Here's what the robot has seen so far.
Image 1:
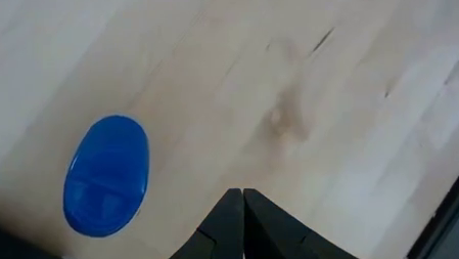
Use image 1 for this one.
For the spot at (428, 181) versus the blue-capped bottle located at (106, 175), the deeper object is the spot at (428, 181).
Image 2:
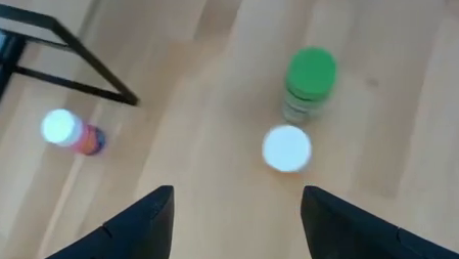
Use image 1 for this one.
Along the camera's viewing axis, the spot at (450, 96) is 15.5 inches out.
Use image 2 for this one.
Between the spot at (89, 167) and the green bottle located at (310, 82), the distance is 11.3 inches.
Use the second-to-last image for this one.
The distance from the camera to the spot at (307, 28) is 12.3 inches.
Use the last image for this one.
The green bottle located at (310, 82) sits 12.4 inches from the camera.
